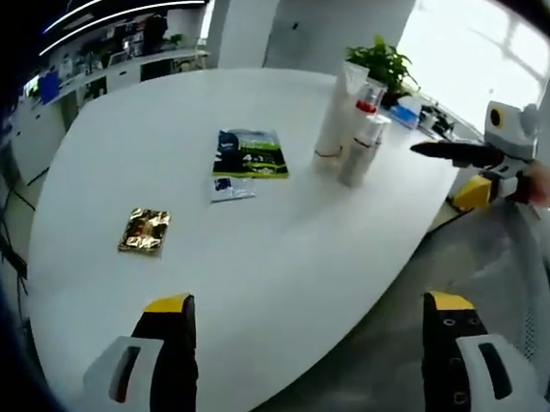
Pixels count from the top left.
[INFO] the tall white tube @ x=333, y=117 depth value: 27 centimetres
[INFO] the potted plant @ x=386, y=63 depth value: 73 centimetres
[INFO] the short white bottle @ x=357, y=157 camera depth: 29 centimetres
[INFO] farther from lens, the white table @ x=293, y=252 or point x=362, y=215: Point x=362, y=215
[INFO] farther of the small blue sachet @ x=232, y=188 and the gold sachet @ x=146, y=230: The small blue sachet
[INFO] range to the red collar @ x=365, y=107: 27 centimetres
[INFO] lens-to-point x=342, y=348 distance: 15 centimetres
